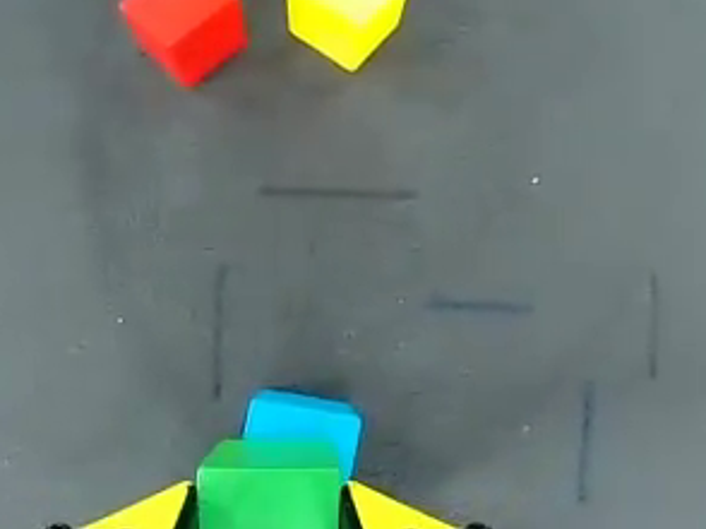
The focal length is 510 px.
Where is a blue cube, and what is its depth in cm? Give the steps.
Location: (279, 412)
Edge pixels: (251, 403), (359, 445)
Span in the image = sqrt((359 - 251)^2 + (445 - 403)^2) = 116 px
True span ≈ 3.0 cm
Distance = focal length * true span / span in the image = 510 * 3.0 / 116 = 13.2 cm
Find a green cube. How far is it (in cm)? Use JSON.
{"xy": [267, 496], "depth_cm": 9.7}
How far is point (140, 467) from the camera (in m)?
0.158
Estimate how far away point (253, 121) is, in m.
0.167
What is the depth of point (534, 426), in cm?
15.6
